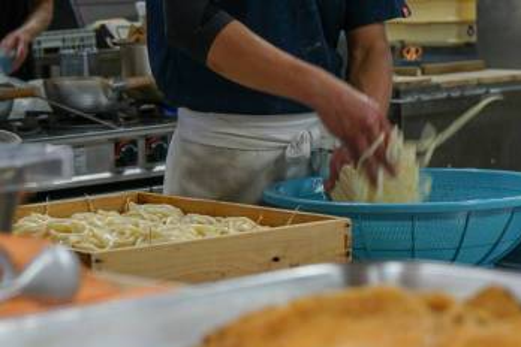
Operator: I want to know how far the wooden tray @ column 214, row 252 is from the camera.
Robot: 11.8 feet
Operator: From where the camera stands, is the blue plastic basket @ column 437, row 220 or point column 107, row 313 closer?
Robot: Point column 107, row 313
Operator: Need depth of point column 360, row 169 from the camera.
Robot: 13.0 feet
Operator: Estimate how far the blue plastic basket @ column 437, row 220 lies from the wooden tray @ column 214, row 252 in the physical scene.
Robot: 1.3 feet
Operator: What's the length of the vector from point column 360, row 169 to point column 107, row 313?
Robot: 4.3 feet
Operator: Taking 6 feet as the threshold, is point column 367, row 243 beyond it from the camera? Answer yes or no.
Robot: Yes
